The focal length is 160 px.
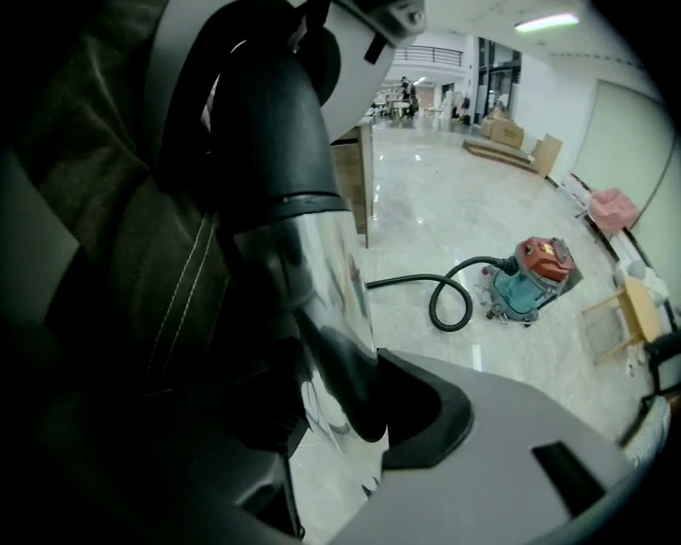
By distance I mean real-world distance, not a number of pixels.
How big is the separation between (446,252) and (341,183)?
2.701ft

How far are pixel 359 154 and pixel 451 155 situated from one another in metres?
2.891

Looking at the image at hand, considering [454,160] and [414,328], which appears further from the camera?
[454,160]

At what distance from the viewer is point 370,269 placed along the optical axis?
1002mm

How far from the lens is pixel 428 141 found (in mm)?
2785

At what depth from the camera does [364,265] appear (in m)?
1.032

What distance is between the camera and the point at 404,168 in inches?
75.19

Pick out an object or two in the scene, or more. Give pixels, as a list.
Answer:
- chrome wand [317, 285]

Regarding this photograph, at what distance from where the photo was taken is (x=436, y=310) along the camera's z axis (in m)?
0.781

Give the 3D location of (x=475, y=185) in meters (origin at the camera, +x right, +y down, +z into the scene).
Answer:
(1.635, -1.070, 1.506)

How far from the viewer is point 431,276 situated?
2.735ft

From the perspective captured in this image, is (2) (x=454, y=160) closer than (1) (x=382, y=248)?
No

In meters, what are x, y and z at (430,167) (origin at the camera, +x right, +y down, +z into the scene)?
(1.246, -1.486, 1.878)

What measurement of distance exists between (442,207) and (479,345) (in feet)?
4.002

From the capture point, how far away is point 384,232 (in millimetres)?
1193

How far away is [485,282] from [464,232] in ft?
1.547

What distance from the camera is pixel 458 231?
109.6cm

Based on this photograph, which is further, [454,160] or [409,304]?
[454,160]
